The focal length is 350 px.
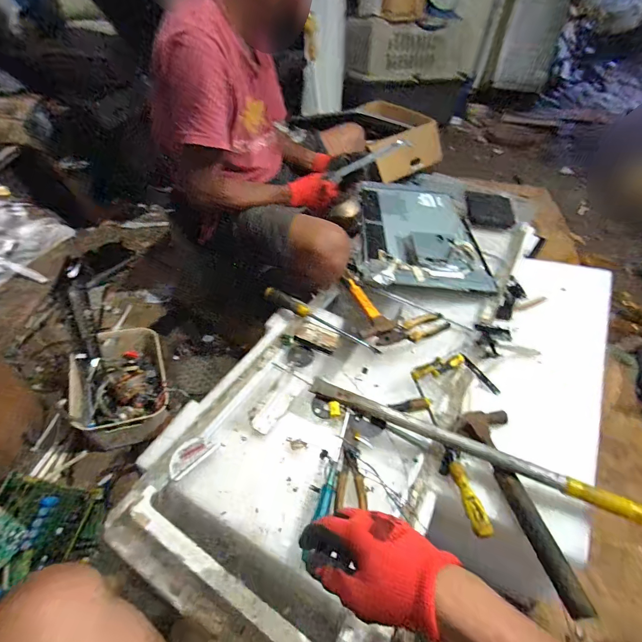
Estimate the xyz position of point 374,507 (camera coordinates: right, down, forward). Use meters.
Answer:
(0.084, 0.290, 0.551)

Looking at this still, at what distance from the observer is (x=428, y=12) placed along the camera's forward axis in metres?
2.08

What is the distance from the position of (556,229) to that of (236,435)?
1660mm

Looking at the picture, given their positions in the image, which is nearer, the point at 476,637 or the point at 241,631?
the point at 476,637

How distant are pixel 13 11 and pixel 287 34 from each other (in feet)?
4.63

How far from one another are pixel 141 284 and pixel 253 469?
1.05 meters

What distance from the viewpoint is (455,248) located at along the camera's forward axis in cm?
100.2

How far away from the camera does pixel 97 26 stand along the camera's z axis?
5.293ft

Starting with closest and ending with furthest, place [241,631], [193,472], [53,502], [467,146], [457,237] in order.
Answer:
[241,631], [193,472], [53,502], [457,237], [467,146]

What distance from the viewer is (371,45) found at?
2.05 metres

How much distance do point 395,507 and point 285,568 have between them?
18.4cm

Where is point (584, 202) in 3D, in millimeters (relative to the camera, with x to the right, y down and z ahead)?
(1315, -589, 1764)

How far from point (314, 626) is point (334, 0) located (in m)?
2.43

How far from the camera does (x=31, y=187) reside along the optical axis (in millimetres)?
1429

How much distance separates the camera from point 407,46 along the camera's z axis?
2.16m

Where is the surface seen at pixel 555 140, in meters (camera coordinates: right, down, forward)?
(1.279, -0.987, 1.930)

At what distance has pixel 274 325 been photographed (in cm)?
82.3

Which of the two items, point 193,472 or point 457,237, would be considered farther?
point 457,237

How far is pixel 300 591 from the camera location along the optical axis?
0.48 meters

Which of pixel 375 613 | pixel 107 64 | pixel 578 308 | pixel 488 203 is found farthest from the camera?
pixel 107 64

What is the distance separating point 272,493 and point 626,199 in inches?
76.09

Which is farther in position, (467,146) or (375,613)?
(467,146)

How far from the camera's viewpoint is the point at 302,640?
0.44 m
